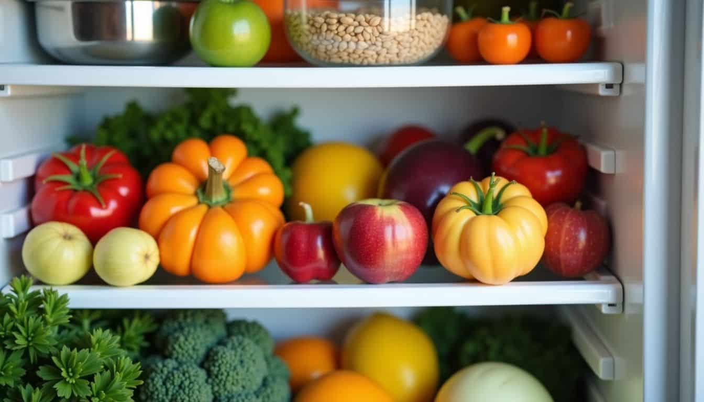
Question: which is deeper the spot at column 259, row 172 or the spot at column 662, row 107
Use a full sentence.
Answer: Of the spot at column 259, row 172 and the spot at column 662, row 107, the one sitting further away is the spot at column 259, row 172.

Question: Work out how far the red apple seen at column 381, row 239 is from the camera's viewpoint. Roughly is fine. Use a full sentence.
Answer: The range from the camera to the red apple seen at column 381, row 239 is 978 mm.

Question: Where along the depth axis is the spot at column 76, row 320, counting from the camera? Roughly is fine. Use a full sentence.
Answer: The range from the camera to the spot at column 76, row 320 is 1072 mm.

Question: Using depth, how far is the spot at column 259, row 172 from the red apple seen at column 381, row 239? Roughly is fine. Use a full sentence.
Answer: The 3D distance between the spot at column 259, row 172 and the red apple seen at column 381, row 239 comes to 156 mm.

Question: Depth reading at the spot at column 423, row 111? Roughly is fine. Use a full sentence.
Answer: In this image, the depth of the spot at column 423, row 111 is roughly 1215 mm.

Question: what is distance between the spot at column 76, row 320 and the spot at column 423, row 111
Roughly is fine. Use a full sentence.
Answer: The spot at column 76, row 320 and the spot at column 423, row 111 sit about 399 mm from each other.

